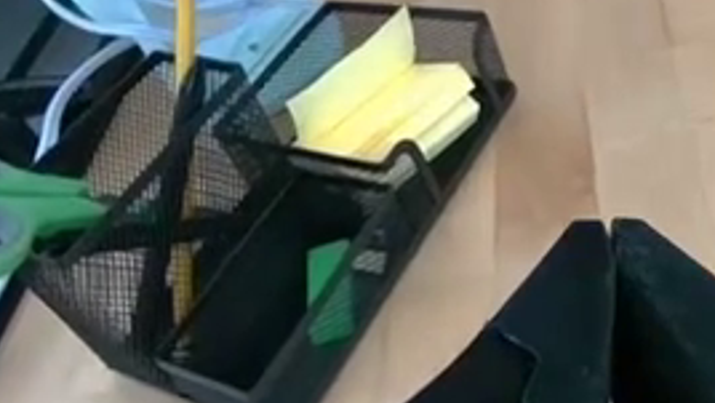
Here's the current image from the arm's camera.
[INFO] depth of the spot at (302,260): 0.404m
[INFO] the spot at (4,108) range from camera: 0.553m
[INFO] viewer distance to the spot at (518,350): 0.069m
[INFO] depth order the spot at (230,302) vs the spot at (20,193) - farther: The spot at (230,302)
